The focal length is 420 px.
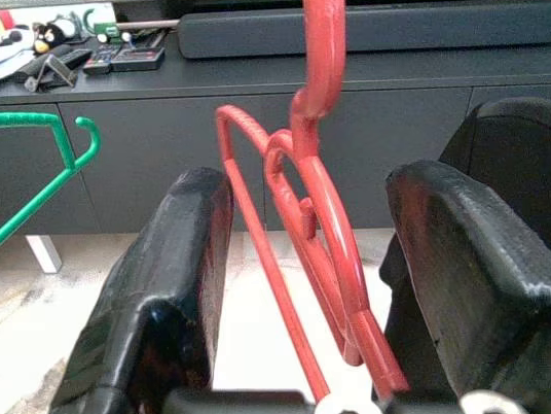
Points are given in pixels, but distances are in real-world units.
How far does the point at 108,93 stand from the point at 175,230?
2.531 feet

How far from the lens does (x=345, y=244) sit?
9.4 cm

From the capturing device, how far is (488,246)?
0.210 feet

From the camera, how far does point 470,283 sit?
0.218ft

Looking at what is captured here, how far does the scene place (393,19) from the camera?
798 mm

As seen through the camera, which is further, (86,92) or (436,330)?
(86,92)

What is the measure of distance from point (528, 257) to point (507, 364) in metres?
0.016

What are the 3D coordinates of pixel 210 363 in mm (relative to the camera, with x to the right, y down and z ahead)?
(-11, 25, 67)

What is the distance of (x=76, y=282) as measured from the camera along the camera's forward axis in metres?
1.137

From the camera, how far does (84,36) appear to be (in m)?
1.034

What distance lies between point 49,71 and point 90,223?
1.080 feet

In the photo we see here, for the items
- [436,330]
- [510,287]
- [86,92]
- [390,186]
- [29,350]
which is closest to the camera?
[510,287]

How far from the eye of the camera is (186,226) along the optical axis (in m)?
0.067

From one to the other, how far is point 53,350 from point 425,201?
1.092 m

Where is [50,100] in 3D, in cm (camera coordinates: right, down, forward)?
(-41.8, -19.8, 75.1)

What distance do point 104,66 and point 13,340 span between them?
0.694 meters

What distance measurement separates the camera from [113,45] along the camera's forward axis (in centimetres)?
92.2

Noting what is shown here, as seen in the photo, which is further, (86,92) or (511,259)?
(86,92)

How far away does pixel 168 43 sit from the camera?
0.933m

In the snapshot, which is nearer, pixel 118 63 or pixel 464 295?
pixel 464 295

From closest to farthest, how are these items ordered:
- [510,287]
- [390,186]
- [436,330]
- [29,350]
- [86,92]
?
1. [510,287]
2. [436,330]
3. [390,186]
4. [86,92]
5. [29,350]

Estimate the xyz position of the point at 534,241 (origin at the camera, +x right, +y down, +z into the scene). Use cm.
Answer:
(3.9, 0.5, 6.5)

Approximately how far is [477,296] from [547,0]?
1.002 meters
